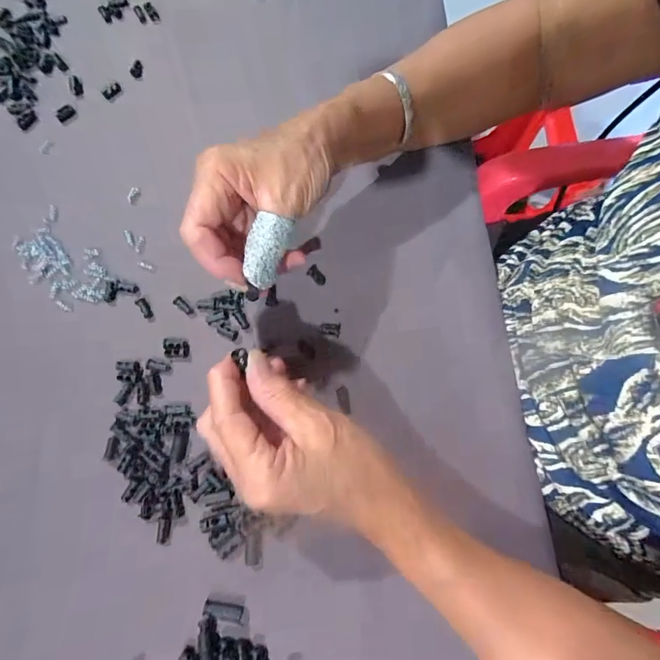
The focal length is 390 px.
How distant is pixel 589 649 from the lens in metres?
0.203

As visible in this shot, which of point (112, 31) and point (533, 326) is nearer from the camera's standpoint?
point (533, 326)

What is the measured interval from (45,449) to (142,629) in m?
0.316

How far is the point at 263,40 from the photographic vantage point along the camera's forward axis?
43.7 centimetres

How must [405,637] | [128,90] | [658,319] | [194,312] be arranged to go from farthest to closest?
1. [405,637]
2. [128,90]
3. [194,312]
4. [658,319]

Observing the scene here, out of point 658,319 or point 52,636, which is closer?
point 658,319

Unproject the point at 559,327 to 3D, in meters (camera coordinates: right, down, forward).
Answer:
(0.153, -0.002, 0.261)

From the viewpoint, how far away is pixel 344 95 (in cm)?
25.7

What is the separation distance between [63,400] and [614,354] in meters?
0.752

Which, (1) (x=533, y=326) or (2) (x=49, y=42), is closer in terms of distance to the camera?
(1) (x=533, y=326)

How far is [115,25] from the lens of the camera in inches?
15.92

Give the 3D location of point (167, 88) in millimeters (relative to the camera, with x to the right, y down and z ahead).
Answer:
(-168, -249, 405)

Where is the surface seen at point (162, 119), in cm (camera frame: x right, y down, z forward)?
(-17.9, -22.4, 41.9)

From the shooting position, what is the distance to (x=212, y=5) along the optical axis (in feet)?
1.391

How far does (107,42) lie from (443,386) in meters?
0.469

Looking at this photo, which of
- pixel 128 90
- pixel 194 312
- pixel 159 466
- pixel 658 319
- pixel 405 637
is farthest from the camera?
pixel 405 637

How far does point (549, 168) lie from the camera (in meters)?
0.377

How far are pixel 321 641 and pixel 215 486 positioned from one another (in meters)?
0.312

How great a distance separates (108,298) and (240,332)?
112 millimetres

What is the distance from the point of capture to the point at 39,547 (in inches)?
21.65

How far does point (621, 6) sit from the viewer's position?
24.6 centimetres

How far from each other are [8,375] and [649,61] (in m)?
0.839

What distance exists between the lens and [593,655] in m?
0.201
